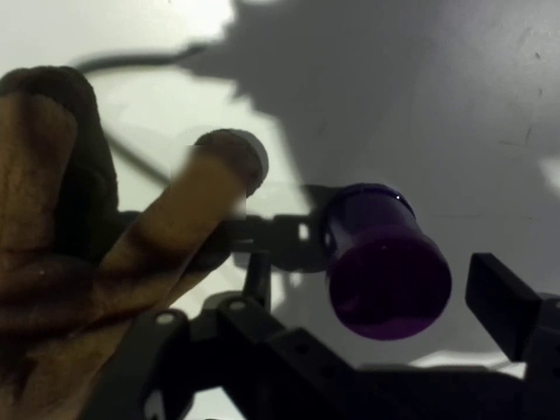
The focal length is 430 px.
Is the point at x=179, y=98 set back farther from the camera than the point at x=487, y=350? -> no
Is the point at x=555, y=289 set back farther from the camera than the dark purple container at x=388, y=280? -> yes
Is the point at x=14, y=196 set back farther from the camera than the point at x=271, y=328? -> yes
